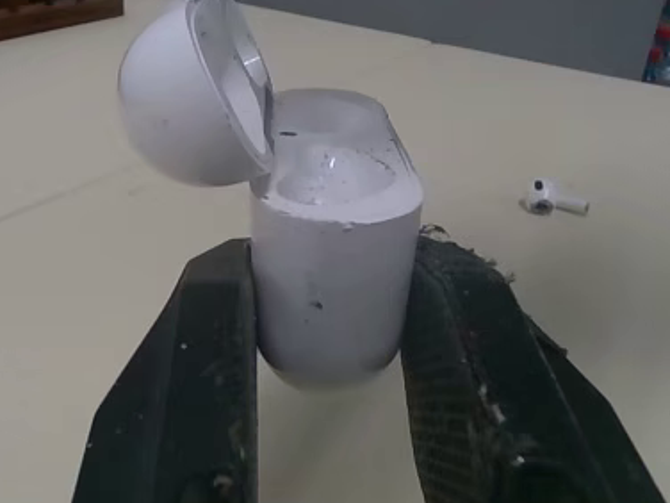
shallower of the surface at (x=109, y=177) and the white earbud case at (x=325, y=248): white earbud case at (x=325, y=248)
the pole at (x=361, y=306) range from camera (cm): not in the image
the surface at (x=385, y=141)/the surface at (x=522, y=396) farther from lens: surface at (x=385, y=141)
